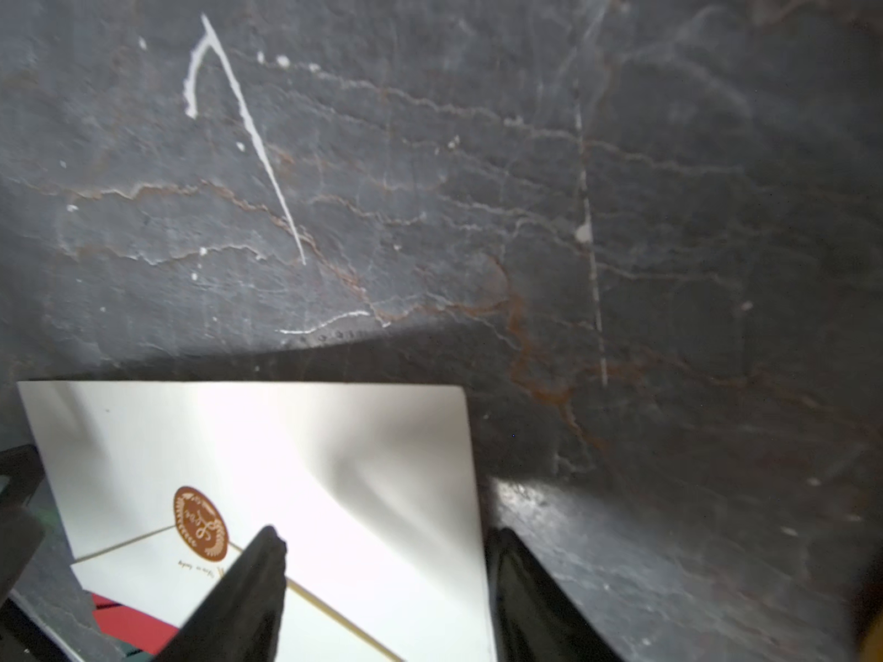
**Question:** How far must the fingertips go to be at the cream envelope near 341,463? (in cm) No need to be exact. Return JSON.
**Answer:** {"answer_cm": 3}

